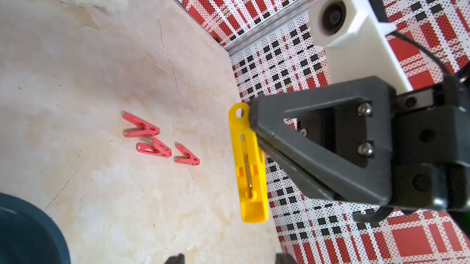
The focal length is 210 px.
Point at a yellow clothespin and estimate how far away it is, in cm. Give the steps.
Location: (251, 168)
Edge pixels: (235, 164), (264, 160)
Size in pixels = sqrt((264 - 235)**2 + (164 - 160)**2) = 29 px
Real size ~ 1.3 cm
Distance from the camera = focal length * real size / size in pixels = 210 * 1.3 / 29 = 9.4 cm
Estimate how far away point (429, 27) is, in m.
0.539
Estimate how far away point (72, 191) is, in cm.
20.4
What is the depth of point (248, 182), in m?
0.095
